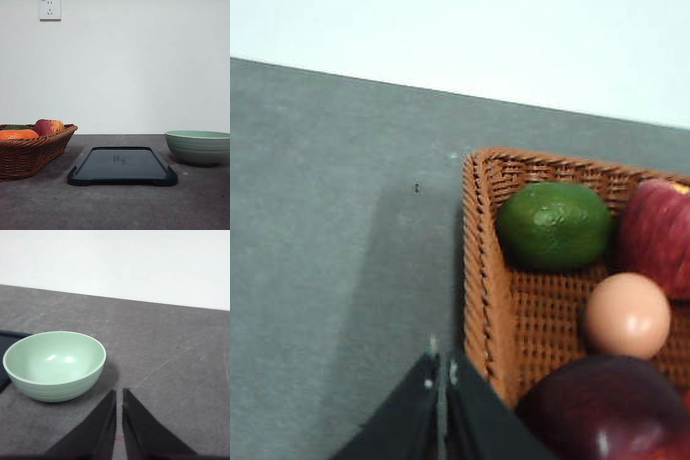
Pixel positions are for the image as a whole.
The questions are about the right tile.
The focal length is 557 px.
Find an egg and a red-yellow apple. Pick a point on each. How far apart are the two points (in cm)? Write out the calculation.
Egg: at (627, 315), depth ≈ 28.5 cm
Red-yellow apple: at (678, 236), depth ≈ 33.0 cm
Gap in the image plane ≈ 6.0 cm
Depth gap = 33.0 − 28.5 = 4.5 cm
Total distance = √(gap in the image plane² + depth gap²) = √(6.0² + 4.5²) = 7.5 cm
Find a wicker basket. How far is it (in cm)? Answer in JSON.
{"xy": [496, 310], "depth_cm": 24.6}
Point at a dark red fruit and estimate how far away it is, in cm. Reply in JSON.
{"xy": [612, 433], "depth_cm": 19.3}
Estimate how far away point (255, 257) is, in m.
0.355
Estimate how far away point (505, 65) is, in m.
0.700
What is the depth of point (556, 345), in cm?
31.1
